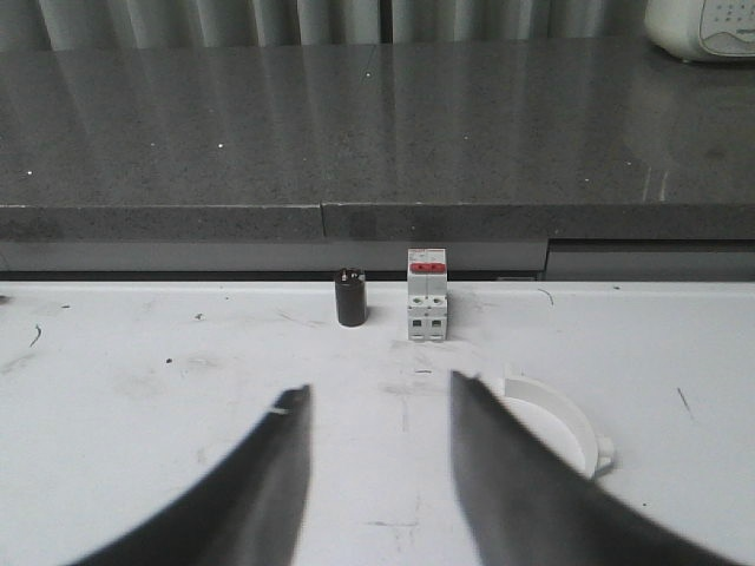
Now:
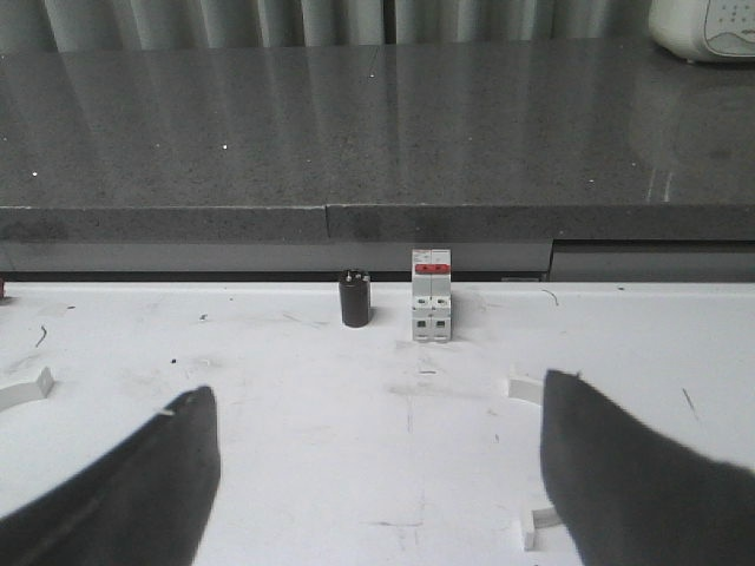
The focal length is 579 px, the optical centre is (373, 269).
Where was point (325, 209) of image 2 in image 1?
[320, 208]
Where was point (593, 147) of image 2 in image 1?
[589, 147]
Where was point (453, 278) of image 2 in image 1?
[449, 278]
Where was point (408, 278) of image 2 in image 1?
[404, 278]
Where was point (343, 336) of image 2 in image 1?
[339, 335]
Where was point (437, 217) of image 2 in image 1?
[432, 216]
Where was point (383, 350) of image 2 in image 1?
[379, 350]
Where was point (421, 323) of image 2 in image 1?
[417, 322]
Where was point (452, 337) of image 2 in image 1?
[447, 337]
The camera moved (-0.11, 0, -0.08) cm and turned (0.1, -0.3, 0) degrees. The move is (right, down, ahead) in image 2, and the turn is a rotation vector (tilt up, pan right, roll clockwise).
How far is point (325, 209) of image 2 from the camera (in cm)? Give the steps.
Same point in image 1: (320, 208)
Lens distortion: small
With the camera's turn undone = (320, 208) rotated by (-0.1, 0.3, 0) degrees = (323, 209)
Disparity in x = 323 - 325 = -2 px, too small to triangulate
Depth ~ 57.3 cm
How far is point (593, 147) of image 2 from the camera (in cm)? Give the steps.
Same point in image 1: (589, 147)
Lens distortion: small
With the camera's turn undone = (589, 147) rotated by (-0.1, 0.3, 0) degrees = (592, 148)
Disparity in x = 592 - 593 = -1 px, too small to triangulate
Depth ~ 64.6 cm
